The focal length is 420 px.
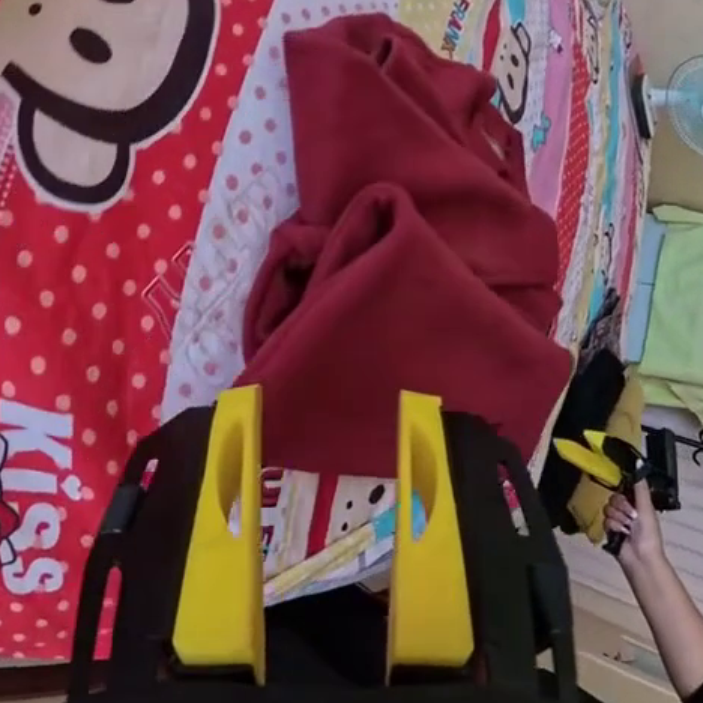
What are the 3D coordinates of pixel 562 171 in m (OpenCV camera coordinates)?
(0.346, -0.302, 0.622)

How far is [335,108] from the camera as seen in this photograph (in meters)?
0.23

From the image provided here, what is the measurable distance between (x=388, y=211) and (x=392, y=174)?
43mm

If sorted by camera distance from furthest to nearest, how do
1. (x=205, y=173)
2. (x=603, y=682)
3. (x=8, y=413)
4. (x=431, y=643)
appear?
1. (x=603, y=682)
2. (x=205, y=173)
3. (x=8, y=413)
4. (x=431, y=643)

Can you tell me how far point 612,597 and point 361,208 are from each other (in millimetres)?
2763

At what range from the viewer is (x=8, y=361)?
15.1cm

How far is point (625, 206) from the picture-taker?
102.3 cm

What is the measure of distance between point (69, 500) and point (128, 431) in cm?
4.8

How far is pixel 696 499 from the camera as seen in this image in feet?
5.73

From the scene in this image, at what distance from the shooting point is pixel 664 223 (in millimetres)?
1829

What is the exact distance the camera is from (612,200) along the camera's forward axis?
907 mm

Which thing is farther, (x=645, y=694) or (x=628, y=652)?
(x=628, y=652)

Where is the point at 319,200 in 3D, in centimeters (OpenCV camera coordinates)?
(-1.8, -9.0, 24.3)

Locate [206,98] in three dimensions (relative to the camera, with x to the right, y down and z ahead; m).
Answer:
(-0.078, -0.142, 0.205)

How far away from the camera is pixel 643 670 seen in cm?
126.3

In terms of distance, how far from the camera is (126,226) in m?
0.19

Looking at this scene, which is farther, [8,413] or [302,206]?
[302,206]

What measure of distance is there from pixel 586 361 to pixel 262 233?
0.83 meters

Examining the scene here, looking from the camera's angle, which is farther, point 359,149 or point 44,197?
point 359,149

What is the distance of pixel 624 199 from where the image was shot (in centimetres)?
100.5

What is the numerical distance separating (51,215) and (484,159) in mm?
384

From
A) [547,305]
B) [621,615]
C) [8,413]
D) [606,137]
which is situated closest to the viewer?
[8,413]

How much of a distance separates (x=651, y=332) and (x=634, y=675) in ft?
5.19
